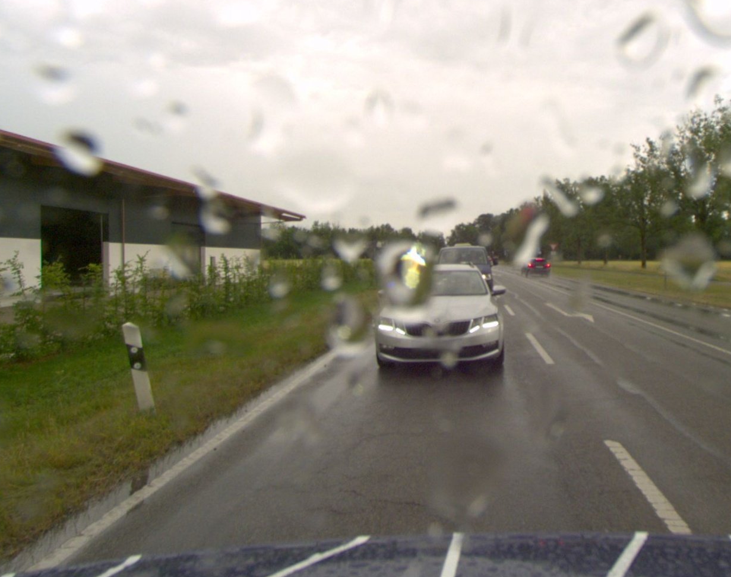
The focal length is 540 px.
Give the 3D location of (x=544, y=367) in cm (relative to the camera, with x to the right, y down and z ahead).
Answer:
(266, 116, 764)

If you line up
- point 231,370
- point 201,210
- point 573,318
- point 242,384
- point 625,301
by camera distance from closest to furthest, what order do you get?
1. point 242,384
2. point 231,370
3. point 573,318
4. point 625,301
5. point 201,210

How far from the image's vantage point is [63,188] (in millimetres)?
35668

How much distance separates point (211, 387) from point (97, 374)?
12.6 feet

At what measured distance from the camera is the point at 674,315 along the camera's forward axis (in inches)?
519

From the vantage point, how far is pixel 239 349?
12.0 metres

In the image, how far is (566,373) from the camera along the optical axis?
717 cm

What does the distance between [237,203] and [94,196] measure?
638 inches

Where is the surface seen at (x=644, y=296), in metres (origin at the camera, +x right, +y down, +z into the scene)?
(10.98, 0.34, 19.57)

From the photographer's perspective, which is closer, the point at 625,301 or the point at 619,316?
the point at 619,316

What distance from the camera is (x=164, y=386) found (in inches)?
343

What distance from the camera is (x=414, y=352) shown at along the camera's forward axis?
6.70 meters

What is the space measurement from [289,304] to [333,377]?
14129 millimetres

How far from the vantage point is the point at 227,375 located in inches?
321

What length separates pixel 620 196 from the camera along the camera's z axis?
48256mm

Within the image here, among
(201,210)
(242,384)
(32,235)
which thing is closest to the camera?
(242,384)

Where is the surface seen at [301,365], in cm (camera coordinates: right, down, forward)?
(-86, 116, 852)

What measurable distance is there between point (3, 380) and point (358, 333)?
20.0 feet

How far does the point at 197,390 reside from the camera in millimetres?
7474

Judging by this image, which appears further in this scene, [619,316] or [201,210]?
[201,210]

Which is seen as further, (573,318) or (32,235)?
(32,235)

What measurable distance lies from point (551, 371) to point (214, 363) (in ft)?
19.2

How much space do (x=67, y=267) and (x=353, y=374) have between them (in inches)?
2265
